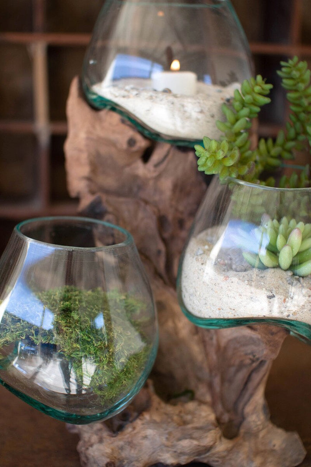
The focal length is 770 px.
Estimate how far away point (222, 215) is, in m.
0.564
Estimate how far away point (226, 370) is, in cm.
67.1
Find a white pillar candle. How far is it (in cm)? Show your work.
Location: (176, 81)
Edges: (151, 78), (196, 84)
Span in pixels = √((196 - 151)² + (84 - 78)²) = 45 px
True span ≈ 3.6 cm
Depth = focal length × true span / span in pixels = 770 × 3.6 / 45 = 61.6 cm
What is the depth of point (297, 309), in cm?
53.9
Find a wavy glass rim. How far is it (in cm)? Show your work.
Location: (75, 218)
Edges: (15, 227), (133, 239)
Span in pixels = √((133 - 15)² + (239 - 227)²) = 119 px
True span ≈ 9.4 cm
Depth = focal length × true span / span in pixels = 770 × 9.4 / 119 = 60.8 cm
